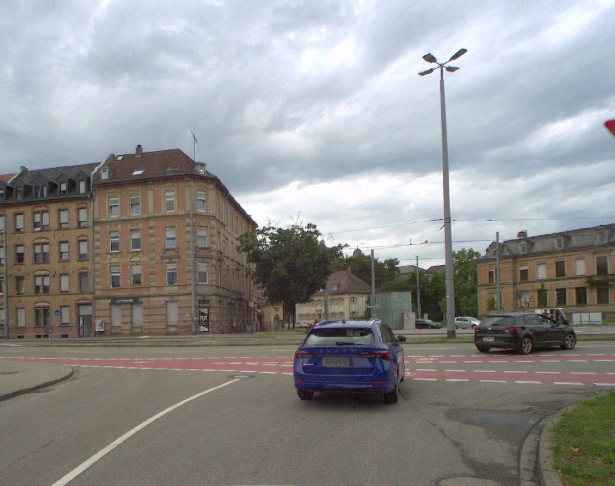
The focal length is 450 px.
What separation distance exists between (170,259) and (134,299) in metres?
5.40

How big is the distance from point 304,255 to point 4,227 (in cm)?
3168

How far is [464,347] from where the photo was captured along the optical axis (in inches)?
754

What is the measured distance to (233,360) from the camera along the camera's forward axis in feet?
51.6

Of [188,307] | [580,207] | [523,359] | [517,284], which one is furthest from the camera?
[517,284]

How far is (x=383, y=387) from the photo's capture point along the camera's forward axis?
6969mm

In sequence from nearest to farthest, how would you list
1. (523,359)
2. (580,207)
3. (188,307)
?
(580,207), (523,359), (188,307)

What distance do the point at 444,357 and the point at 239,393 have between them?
9.16 metres

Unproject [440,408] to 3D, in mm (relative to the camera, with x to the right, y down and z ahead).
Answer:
(2084, 2618, 7239)

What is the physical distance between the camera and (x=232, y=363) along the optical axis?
14804 millimetres

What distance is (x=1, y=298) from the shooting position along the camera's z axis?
4315 centimetres

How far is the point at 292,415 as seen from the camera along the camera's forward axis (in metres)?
6.65

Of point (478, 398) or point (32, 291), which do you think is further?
point (32, 291)

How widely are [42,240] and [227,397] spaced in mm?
44291

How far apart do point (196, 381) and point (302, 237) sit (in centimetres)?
3208

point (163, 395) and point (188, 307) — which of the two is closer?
point (163, 395)

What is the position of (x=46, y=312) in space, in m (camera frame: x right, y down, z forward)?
(-27.47, 6.96, 43.12)

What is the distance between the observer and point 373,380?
22.7 feet

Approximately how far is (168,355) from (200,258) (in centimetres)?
2438

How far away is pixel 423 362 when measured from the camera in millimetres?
13912

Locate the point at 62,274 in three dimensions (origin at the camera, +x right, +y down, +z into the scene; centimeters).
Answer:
(-2539, 301, 4316)

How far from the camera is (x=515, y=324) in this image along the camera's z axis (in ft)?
53.0

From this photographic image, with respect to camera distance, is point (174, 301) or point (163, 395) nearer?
point (163, 395)
